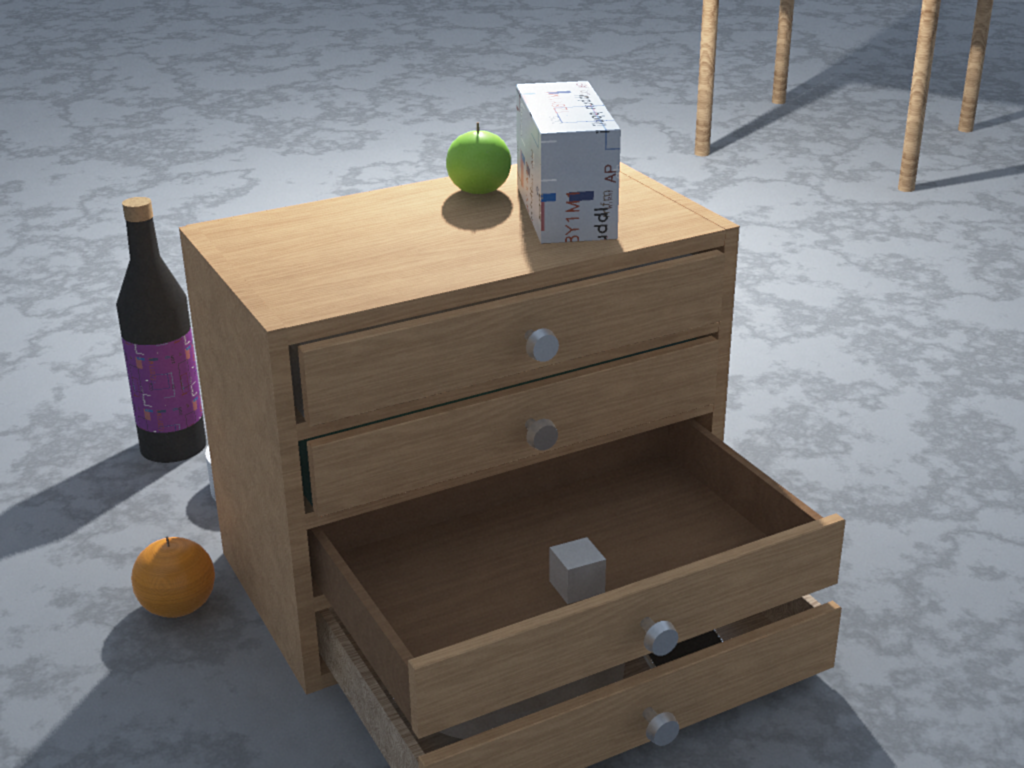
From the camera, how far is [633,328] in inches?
46.02

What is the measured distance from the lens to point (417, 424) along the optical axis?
3.615 feet

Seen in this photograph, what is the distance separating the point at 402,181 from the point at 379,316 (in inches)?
52.62

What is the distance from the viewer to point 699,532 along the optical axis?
1.22 m

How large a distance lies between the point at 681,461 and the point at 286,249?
0.44 m

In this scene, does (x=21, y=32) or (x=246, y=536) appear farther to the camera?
(x=21, y=32)

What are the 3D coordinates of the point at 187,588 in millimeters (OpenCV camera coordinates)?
(-302, 190, 1246)

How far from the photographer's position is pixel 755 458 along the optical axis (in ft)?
5.00

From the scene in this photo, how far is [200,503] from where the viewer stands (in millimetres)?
1454

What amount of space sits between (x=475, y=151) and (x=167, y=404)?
49.6 centimetres

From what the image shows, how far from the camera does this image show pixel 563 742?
41.42 inches

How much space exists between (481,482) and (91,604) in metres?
0.40

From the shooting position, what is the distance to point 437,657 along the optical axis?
3.172 feet

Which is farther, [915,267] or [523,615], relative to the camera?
[915,267]

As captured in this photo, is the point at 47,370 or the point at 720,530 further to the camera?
the point at 47,370

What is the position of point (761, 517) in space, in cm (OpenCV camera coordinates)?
(22.5, 12.1, 121.1)

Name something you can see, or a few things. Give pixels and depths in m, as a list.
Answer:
- block [577,570]: 1.113 m

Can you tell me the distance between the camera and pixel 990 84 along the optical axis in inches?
112.32
